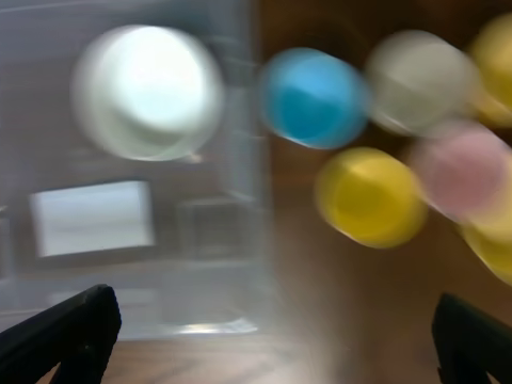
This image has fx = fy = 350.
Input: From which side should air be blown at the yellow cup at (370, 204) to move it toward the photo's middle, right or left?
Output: Right.
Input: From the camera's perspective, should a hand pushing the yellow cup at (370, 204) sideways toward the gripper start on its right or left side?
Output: Right.
